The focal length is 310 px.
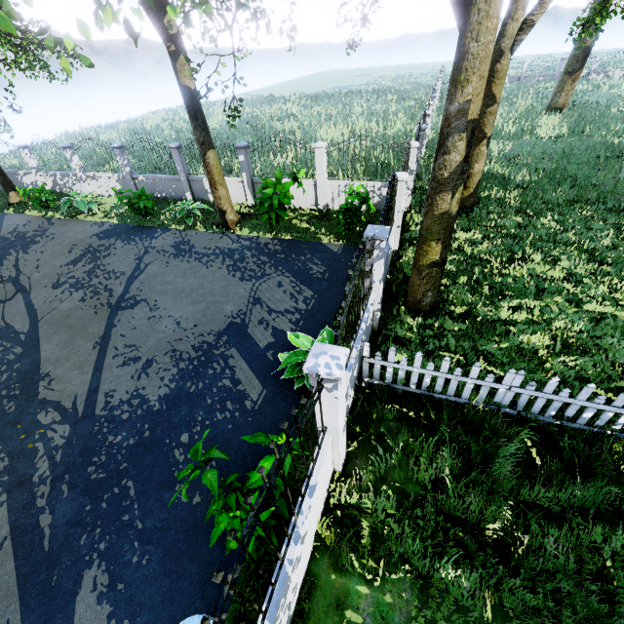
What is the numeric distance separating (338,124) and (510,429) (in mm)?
22638

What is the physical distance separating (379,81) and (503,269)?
5449 cm

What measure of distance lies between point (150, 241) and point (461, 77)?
37.3 ft

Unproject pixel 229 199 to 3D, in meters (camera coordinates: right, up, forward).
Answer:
(-3.18, 4.35, 12.04)

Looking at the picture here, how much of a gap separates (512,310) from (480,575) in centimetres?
565

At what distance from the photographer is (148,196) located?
41.2 feet

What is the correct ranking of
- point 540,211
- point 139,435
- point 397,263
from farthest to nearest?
point 540,211
point 397,263
point 139,435

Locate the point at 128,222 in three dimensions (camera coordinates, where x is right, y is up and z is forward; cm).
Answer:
(-815, 396, 1384)

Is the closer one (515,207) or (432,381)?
(432,381)

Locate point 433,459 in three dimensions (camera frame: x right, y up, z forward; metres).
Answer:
(1.91, -2.33, 4.92)

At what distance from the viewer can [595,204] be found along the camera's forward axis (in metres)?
10.7

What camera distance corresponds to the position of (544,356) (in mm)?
6336

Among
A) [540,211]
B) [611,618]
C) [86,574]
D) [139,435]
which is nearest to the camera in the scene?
[611,618]

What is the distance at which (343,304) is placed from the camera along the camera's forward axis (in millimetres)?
4004

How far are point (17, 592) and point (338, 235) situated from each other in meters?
11.0

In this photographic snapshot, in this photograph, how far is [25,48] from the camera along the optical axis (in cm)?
1346

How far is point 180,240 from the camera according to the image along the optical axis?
12.0 metres

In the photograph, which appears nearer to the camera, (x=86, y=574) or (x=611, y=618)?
(x=611, y=618)

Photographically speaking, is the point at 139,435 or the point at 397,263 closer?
the point at 139,435

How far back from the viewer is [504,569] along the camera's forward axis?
390cm

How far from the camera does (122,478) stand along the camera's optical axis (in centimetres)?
524

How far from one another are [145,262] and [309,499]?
1005 cm

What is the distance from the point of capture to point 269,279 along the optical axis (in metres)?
9.51
